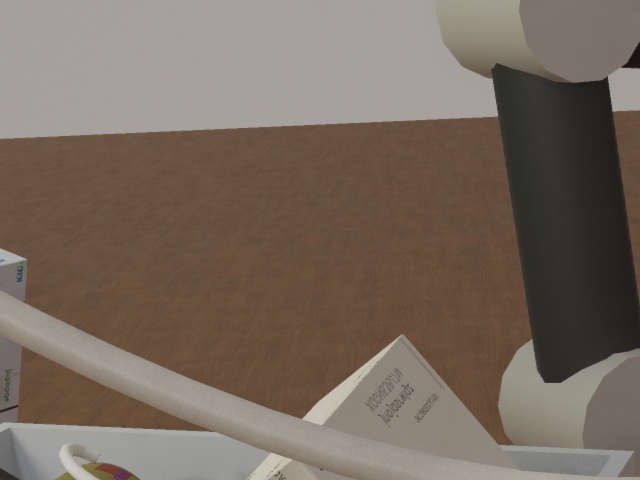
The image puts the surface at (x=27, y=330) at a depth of 0.5 metres.
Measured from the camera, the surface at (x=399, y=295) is 2.4 metres away.
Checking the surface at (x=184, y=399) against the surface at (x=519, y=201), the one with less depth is the surface at (x=184, y=399).
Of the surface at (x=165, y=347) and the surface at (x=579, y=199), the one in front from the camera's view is the surface at (x=579, y=199).
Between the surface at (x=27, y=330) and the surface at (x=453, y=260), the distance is 2.3 metres.
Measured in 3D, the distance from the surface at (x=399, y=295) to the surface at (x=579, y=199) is 1.2 metres.
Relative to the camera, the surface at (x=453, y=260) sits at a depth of 2.7 metres.
